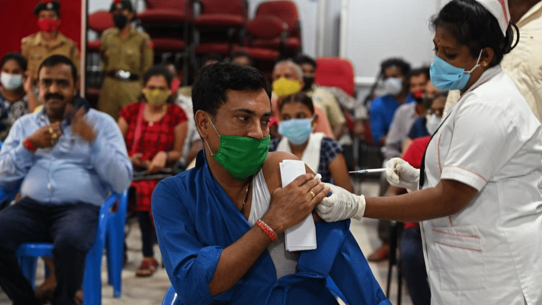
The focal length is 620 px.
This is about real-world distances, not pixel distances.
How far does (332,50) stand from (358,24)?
585mm

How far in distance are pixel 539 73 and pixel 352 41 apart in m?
6.24

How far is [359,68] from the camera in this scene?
26.7 feet

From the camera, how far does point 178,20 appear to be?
7.34 meters

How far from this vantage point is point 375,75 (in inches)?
320

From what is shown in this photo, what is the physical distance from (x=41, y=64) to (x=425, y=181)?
2129 millimetres

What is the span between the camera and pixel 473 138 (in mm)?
1504

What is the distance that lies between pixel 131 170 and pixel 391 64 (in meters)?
4.11

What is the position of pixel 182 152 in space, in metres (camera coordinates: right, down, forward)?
(-0.63, 0.00, 4.34)

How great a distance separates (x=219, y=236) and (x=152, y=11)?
20.0ft

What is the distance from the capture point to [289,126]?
10.6 ft

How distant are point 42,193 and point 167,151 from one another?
1318 mm

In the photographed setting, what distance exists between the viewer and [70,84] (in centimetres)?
304

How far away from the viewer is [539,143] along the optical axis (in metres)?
1.59

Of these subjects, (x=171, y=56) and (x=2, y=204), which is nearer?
(x=2, y=204)

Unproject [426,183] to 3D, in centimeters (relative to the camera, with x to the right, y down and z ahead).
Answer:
(43, 8, 169)

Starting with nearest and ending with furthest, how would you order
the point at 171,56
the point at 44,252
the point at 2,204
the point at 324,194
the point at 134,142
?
the point at 324,194, the point at 44,252, the point at 2,204, the point at 134,142, the point at 171,56

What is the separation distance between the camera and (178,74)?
7133 mm

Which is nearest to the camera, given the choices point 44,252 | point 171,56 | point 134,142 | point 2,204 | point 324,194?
point 324,194

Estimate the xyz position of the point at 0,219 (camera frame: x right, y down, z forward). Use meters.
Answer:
(-1.23, 0.30, 2.78)

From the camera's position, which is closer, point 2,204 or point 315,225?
point 315,225

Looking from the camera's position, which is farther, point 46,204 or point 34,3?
point 34,3

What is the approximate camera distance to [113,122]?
3.11 metres
